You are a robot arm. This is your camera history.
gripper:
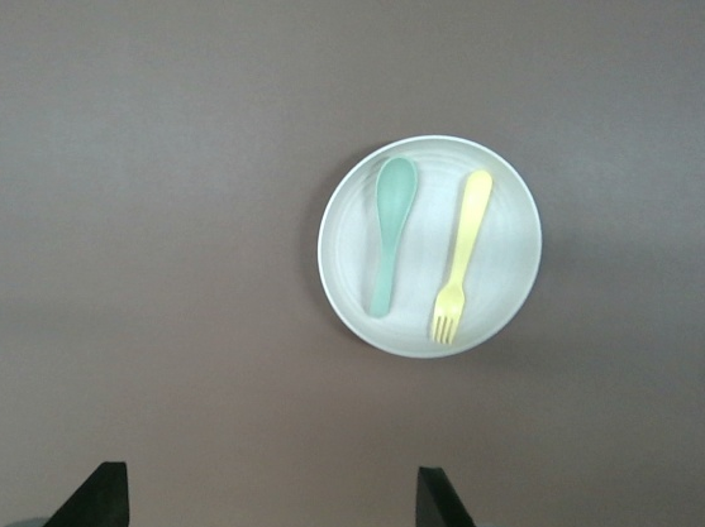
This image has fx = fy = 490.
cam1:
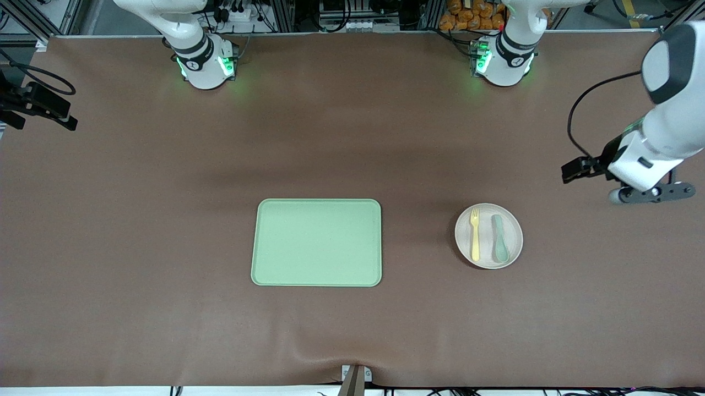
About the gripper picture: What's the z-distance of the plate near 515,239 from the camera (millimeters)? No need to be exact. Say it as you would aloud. four hundred forty-six millimetres
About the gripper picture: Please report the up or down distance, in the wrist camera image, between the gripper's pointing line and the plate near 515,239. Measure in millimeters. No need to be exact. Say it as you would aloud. one hundred millimetres up
